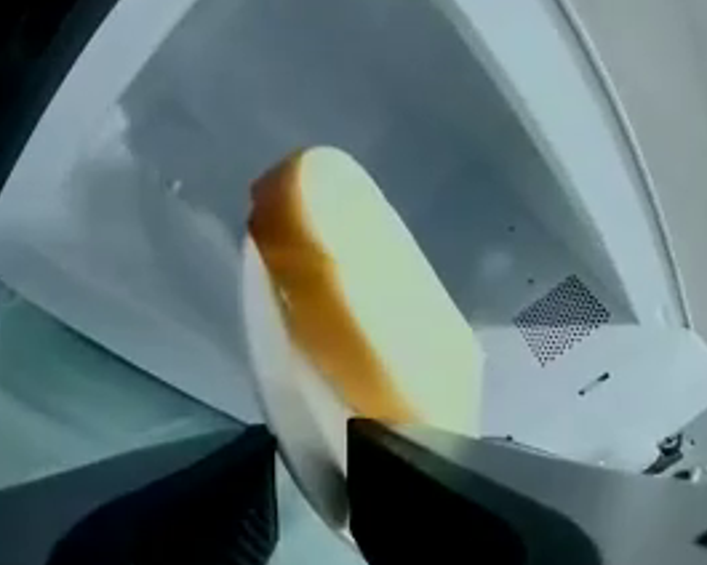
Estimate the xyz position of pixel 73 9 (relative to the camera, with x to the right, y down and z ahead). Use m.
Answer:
(-0.070, -0.068, 0.073)

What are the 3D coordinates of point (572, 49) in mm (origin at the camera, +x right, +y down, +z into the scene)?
(81, -81, 124)

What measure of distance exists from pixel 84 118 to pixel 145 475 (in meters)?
0.111

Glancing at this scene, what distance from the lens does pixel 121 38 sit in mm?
94

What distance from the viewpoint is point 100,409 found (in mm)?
166

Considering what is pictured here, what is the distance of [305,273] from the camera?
114mm

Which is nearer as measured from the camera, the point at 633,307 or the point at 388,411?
the point at 388,411

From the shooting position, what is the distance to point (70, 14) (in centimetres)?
7.4

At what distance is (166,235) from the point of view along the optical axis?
0.208 m

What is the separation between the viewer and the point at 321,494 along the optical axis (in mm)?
105

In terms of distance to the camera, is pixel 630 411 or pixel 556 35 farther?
pixel 630 411

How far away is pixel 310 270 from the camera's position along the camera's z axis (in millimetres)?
114

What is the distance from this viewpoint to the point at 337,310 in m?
0.115

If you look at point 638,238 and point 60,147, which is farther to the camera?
point 638,238

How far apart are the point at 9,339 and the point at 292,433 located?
5.60 inches

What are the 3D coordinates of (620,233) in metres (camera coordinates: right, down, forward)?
(0.130, -0.021, 0.180)

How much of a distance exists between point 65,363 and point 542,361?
0.273 meters

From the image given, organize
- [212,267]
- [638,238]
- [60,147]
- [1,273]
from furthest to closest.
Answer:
[212,267] → [638,238] → [1,273] → [60,147]

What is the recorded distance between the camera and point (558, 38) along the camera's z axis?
0.121m

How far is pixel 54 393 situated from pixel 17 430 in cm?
2.5

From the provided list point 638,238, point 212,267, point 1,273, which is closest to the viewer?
point 1,273

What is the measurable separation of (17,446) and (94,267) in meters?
0.082

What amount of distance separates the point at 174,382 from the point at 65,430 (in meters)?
0.060
